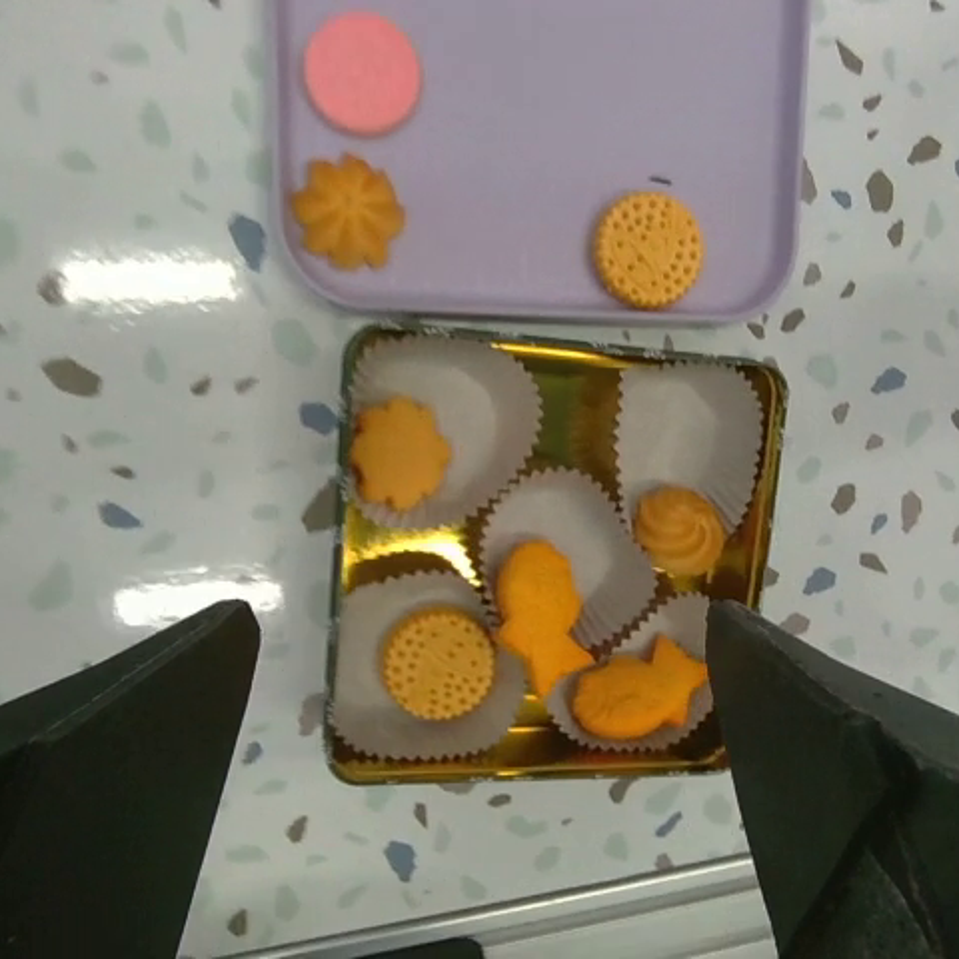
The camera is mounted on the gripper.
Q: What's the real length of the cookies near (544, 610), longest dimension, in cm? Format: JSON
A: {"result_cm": 5.7}
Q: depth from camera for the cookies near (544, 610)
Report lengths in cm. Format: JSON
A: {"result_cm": 31.4}
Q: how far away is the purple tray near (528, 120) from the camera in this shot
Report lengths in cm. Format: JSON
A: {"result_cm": 31.7}
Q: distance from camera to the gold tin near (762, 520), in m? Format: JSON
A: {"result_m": 0.322}
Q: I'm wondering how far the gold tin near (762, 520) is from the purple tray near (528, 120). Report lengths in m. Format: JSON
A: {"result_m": 0.190}
